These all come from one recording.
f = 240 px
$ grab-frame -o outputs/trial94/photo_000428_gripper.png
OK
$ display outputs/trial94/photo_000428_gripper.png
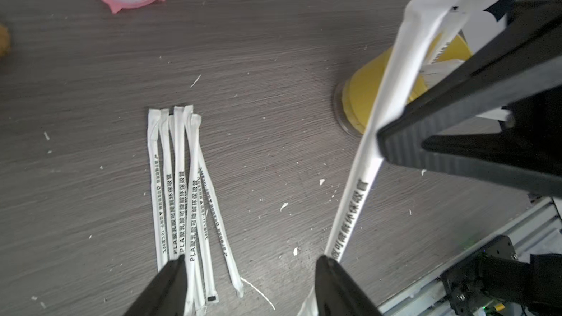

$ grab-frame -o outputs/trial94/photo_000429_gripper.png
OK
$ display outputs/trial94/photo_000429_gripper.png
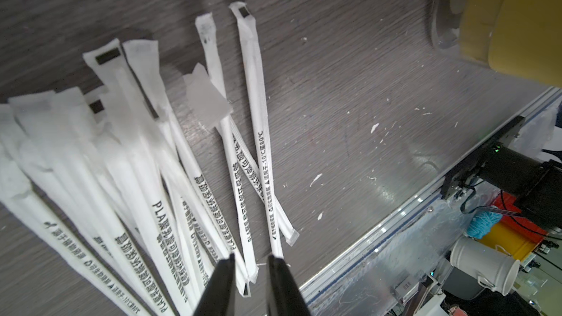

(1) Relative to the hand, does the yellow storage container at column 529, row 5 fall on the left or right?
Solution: right
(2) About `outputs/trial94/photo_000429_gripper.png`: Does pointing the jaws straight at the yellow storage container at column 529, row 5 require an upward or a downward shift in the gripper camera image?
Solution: up
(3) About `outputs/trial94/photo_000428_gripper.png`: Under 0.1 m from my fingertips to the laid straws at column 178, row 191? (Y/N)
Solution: N.
